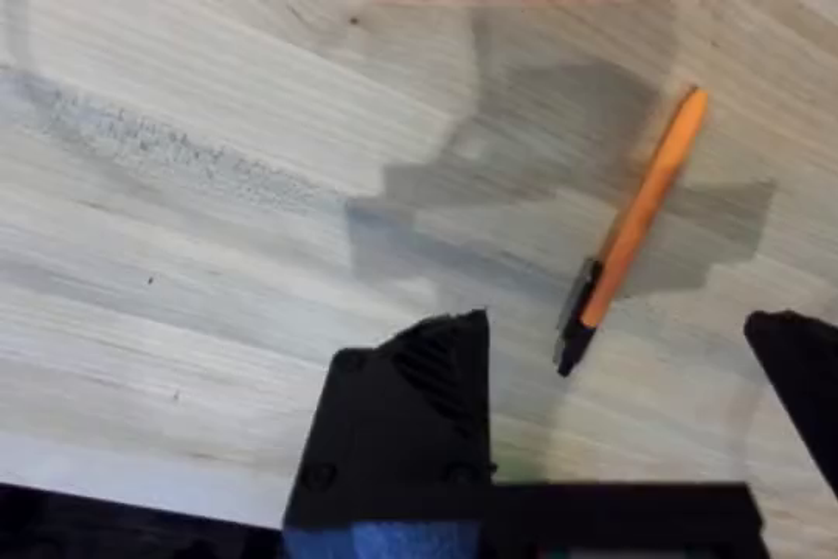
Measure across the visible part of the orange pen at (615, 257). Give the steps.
True span ≈ 14.2 cm
Endpoints: (558, 362), (705, 92)
Apparent span = √((705 - 558)² + (362 - 92)²) = 307 px
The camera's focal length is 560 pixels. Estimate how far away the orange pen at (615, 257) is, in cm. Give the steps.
Distance from the camera = focal length · true span / apparent span = 560 · 14.2 / 307 = 25.9 cm
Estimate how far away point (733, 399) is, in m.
0.320
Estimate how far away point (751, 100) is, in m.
0.228
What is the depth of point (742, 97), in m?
0.227
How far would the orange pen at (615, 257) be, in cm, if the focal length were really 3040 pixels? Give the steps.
Distance from the camera = focal length · true span / apparent span = 3040 · 14.2 / 307 = 140.6 cm
